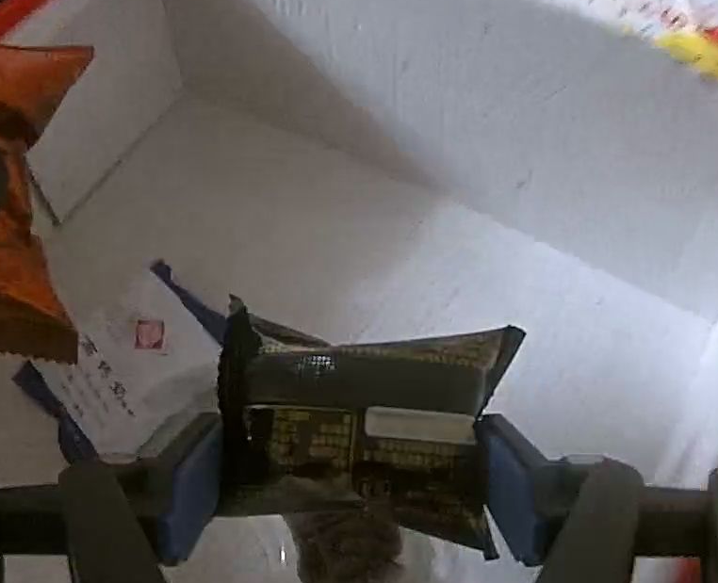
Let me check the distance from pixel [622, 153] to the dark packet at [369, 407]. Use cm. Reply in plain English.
I get 14.1 centimeters.
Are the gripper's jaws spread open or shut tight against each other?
Spread open
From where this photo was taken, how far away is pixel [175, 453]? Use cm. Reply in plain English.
Roughly 10.4 centimeters from the viewpoint.
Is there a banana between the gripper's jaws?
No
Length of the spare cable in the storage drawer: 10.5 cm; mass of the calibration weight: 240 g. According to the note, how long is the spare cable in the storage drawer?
The spare cable is 10.5 cm long.
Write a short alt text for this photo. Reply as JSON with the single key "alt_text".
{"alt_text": "A dark wrapped packet between two blue-padded gripper jaws, with an orange packet and a white-and-blue packet to the left on a white surface."}
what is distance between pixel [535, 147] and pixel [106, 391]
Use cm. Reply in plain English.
Roughly 17.7 centimeters in a straight line.
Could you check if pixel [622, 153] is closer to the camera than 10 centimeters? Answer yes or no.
No
